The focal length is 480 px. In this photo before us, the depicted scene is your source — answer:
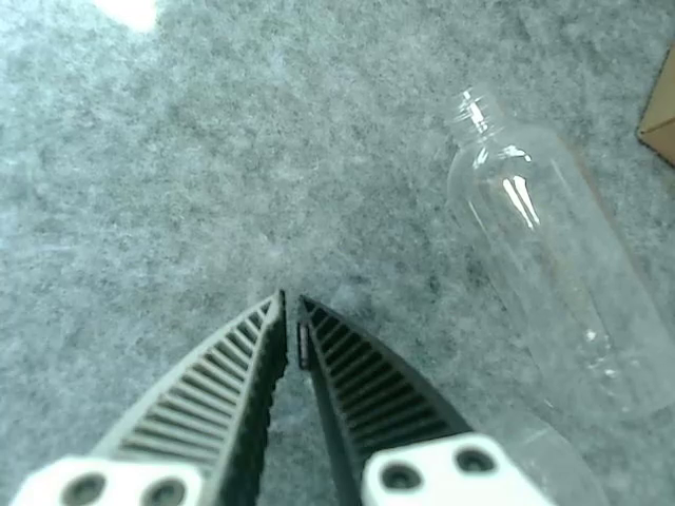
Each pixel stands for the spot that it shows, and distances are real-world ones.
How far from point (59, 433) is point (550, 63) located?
198 millimetres

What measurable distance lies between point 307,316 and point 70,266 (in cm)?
6.7

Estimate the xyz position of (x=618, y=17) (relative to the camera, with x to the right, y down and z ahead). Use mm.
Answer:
(111, -96, 188)

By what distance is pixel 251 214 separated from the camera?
0.470 ft

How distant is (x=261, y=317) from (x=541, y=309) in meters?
0.097

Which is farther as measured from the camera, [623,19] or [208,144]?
[623,19]

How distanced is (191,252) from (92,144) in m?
0.041

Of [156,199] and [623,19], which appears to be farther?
[623,19]

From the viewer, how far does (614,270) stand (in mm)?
169

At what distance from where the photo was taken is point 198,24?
14.8cm

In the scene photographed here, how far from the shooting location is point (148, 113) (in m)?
0.141

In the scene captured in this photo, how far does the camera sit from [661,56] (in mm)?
190

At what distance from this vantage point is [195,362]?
102 mm

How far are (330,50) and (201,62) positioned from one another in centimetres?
4.2

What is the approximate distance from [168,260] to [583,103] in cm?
15.7

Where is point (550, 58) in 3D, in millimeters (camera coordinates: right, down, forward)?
(79, -75, 177)

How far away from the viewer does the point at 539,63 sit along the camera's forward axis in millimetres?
175

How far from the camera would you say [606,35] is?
18.5 centimetres

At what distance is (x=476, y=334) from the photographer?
0.154 m

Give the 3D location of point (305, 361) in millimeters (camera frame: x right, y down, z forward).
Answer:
(-8, 25, 116)
